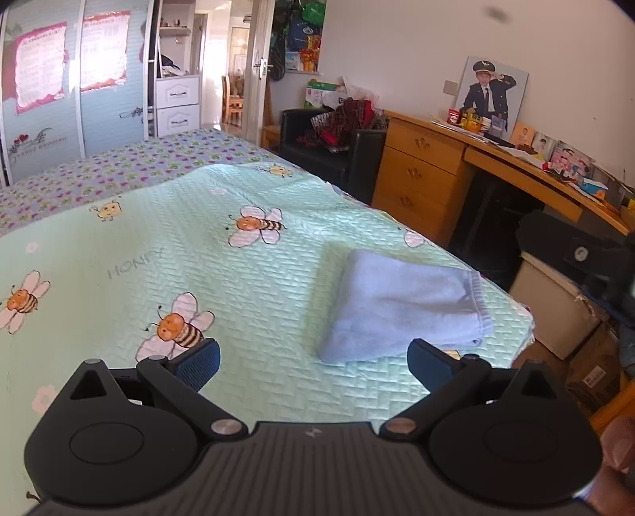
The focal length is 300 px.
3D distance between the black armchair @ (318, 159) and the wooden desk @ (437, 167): 24.9 inches.
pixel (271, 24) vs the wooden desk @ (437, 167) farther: Pixel (271, 24).
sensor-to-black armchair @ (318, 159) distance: 58.0 inches.
